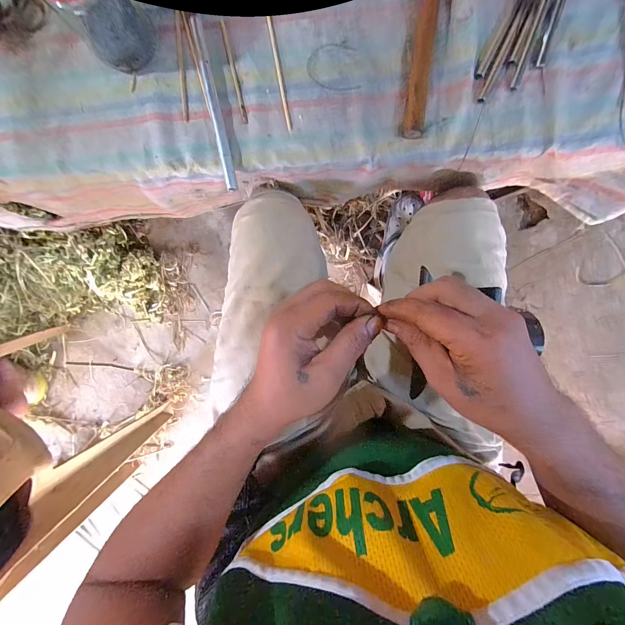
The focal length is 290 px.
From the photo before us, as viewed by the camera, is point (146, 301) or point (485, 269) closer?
point (485, 269)

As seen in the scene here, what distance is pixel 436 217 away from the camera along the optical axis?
0.359 meters

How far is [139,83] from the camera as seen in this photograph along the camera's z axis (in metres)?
0.304

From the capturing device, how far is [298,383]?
0.680 feet

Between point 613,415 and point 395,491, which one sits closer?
point 395,491

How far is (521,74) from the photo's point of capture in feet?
1.005

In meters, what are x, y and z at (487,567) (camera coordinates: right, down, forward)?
(0.110, 0.161, 0.184)

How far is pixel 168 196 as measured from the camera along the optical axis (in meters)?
0.382

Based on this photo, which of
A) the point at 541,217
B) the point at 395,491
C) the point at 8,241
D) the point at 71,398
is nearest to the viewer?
the point at 395,491

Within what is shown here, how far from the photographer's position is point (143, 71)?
0.302 m

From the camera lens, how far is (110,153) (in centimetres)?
31.5

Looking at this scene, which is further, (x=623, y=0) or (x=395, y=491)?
(x=623, y=0)

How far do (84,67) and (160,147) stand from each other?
0.107 metres

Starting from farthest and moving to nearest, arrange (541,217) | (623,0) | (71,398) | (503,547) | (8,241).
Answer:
(71,398) → (541,217) → (8,241) → (623,0) → (503,547)

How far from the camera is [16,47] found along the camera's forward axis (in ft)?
0.976

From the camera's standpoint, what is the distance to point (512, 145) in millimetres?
319

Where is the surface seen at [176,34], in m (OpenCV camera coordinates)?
(-0.139, -0.284, 0.297)

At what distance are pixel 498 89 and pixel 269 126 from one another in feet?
0.814

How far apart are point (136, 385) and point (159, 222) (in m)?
0.499

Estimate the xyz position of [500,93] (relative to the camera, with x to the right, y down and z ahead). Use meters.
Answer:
(0.202, -0.235, 0.312)

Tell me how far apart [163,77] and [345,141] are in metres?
0.201

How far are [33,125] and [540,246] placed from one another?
3.436 feet

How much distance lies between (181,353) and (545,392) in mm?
894
